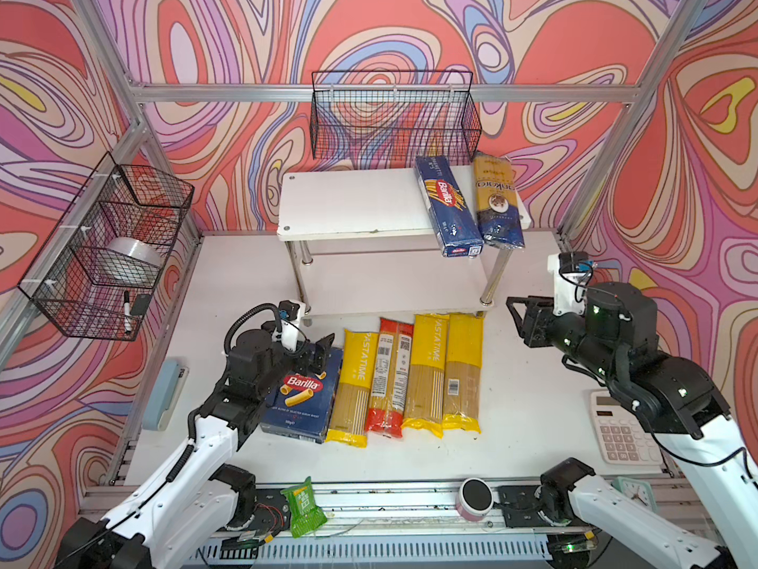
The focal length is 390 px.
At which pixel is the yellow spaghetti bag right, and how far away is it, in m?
(465, 348), 0.971 m
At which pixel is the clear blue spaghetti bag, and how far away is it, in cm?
(499, 217), 73.7 cm
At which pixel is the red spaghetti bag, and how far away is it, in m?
(385, 411), 0.839 m
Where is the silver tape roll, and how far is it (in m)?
(130, 260), 0.707 m
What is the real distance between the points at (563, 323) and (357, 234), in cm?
38.6
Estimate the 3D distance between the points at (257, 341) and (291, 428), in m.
0.25
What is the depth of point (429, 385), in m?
0.89
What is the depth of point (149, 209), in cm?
101.8
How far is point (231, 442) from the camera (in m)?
0.56
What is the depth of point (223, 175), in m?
1.11
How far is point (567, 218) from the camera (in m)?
1.24
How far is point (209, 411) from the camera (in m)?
0.58
